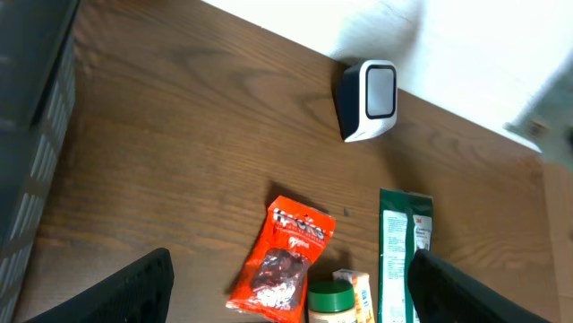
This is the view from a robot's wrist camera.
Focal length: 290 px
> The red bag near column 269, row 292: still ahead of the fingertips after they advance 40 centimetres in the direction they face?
no
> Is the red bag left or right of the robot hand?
left
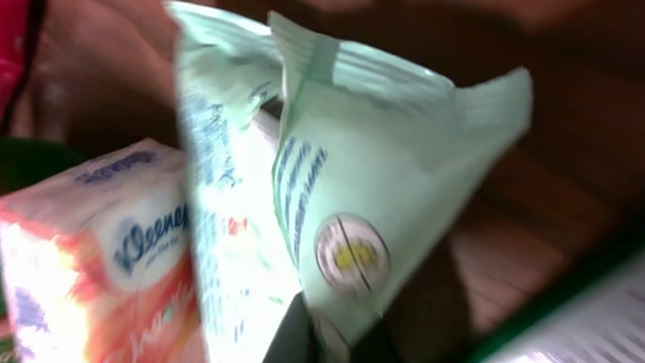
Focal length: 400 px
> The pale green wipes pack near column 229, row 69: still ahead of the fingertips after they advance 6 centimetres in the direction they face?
no
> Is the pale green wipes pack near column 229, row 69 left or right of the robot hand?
left
